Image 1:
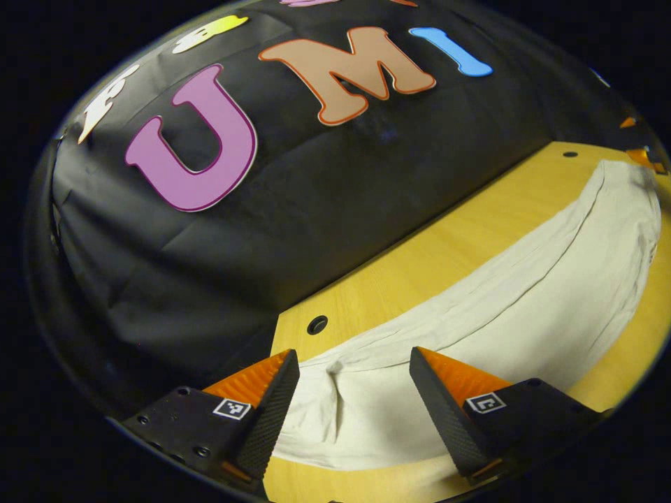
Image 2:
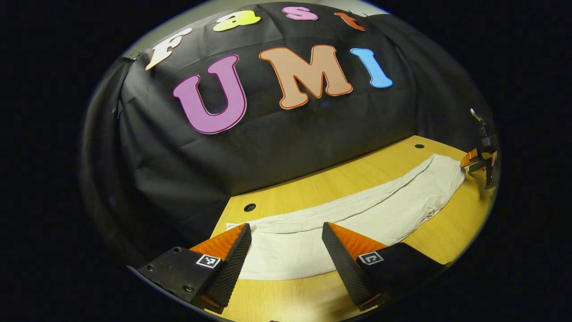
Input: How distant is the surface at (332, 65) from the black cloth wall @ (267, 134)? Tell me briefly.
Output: It's about 42.2 centimetres.
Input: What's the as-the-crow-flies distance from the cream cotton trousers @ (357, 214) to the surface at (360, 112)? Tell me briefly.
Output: The distance is about 46.7 centimetres.
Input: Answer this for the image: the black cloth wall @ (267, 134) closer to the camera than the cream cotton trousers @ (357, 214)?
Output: No
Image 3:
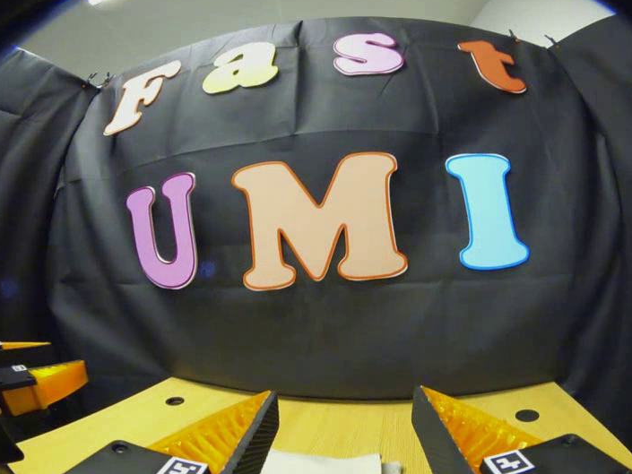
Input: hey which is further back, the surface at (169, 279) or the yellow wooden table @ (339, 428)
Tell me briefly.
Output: It's the surface at (169, 279).
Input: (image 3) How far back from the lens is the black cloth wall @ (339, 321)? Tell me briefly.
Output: Maybe 56.6 centimetres.
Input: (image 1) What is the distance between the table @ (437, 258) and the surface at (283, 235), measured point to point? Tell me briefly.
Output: It comes to 30.3 centimetres.
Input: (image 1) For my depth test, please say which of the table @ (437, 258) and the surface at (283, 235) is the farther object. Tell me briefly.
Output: the surface at (283, 235)
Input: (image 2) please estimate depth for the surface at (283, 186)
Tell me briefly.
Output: Maybe 59.0 centimetres.
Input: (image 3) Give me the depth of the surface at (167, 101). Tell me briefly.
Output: It's about 61.5 centimetres away.
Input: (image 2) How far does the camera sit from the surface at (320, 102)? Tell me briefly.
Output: The camera is 48.0 centimetres from the surface at (320, 102).
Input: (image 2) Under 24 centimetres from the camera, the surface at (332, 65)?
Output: No
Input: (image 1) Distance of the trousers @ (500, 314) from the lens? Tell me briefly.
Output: The depth is 19.5 centimetres.
